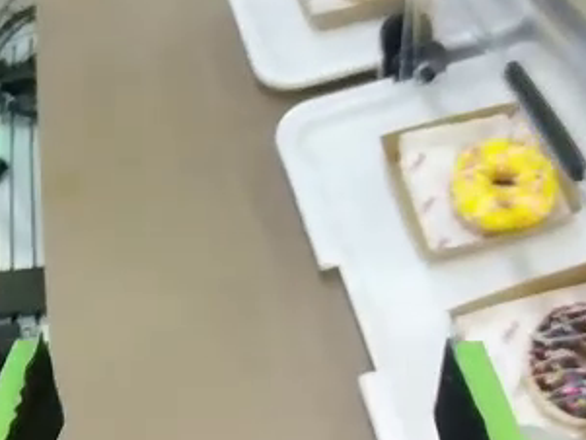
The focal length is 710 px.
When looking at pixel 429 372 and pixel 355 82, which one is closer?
pixel 429 372

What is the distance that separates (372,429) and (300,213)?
20.2 cm

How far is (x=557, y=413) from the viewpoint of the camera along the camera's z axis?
0.473m

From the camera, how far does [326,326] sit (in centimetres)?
56.8

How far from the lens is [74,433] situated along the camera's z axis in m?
0.531

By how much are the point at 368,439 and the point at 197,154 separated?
0.323 m

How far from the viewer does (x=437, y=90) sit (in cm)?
68.0

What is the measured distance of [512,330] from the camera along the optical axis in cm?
52.8

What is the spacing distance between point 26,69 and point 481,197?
0.704m

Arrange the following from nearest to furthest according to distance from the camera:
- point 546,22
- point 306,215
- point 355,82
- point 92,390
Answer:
1. point 546,22
2. point 92,390
3. point 306,215
4. point 355,82

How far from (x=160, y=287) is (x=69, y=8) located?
44.8 cm

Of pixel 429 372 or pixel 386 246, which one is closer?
pixel 429 372

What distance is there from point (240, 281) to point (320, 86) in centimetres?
23.5

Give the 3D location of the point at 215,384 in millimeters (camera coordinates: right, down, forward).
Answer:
(-59, 131, 547)

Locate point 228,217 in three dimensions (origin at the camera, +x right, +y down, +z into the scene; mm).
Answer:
(-58, -2, 639)

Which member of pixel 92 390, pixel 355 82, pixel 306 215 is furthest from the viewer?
pixel 355 82

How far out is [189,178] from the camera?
0.670 metres

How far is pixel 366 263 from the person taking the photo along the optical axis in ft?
1.928

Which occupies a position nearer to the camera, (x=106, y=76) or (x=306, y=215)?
(x=306, y=215)

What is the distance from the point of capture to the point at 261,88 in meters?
0.728

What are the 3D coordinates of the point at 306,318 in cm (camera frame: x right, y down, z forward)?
(1.2, 8.0, 57.4)

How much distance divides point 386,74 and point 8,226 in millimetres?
506

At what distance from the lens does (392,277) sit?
1.895ft
